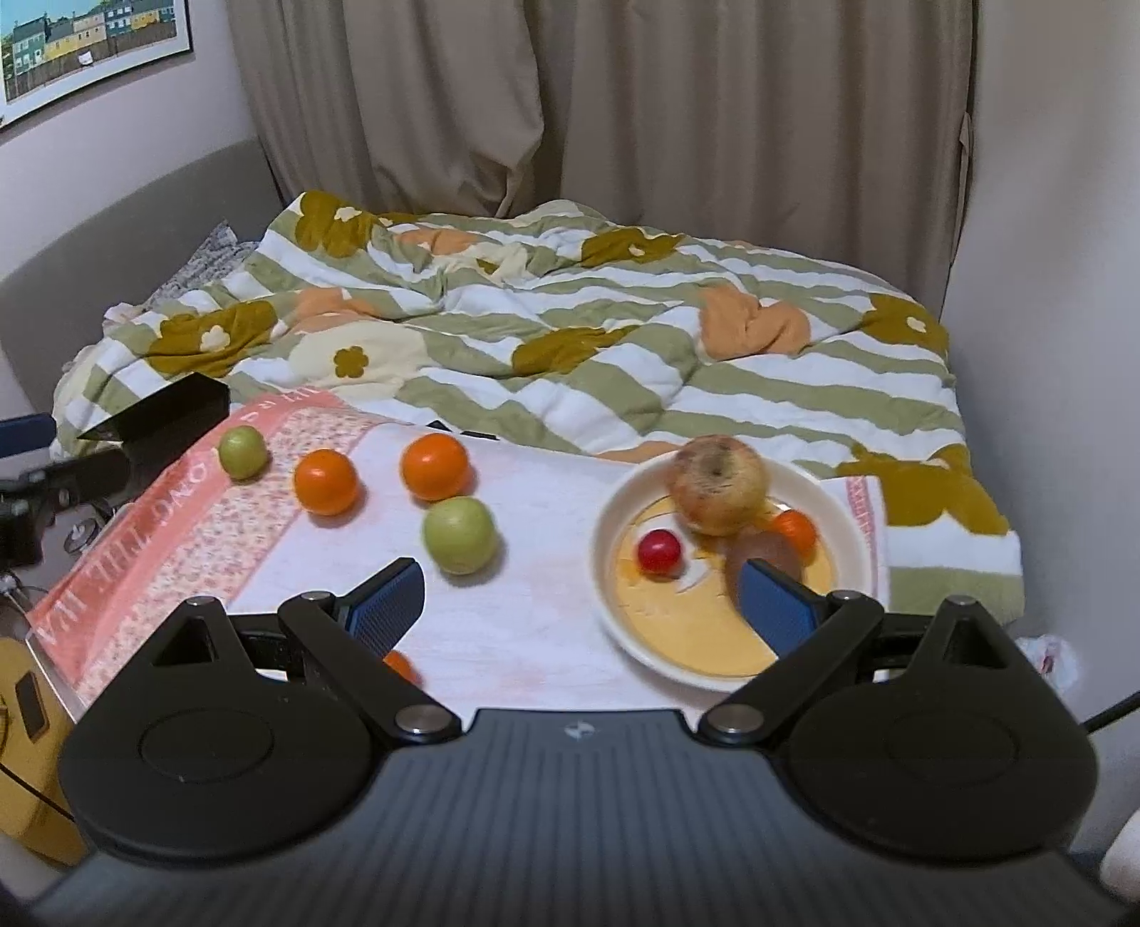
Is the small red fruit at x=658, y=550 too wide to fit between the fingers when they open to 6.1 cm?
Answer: No
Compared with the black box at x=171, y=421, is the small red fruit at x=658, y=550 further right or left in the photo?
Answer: right
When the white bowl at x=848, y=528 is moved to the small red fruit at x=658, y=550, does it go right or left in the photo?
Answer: left
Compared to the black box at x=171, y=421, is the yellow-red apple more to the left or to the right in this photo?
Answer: right
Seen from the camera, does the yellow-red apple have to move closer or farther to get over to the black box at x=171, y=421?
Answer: farther
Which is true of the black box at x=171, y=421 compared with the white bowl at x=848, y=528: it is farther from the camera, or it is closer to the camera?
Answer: farther
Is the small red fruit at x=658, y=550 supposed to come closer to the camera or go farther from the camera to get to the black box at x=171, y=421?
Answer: farther
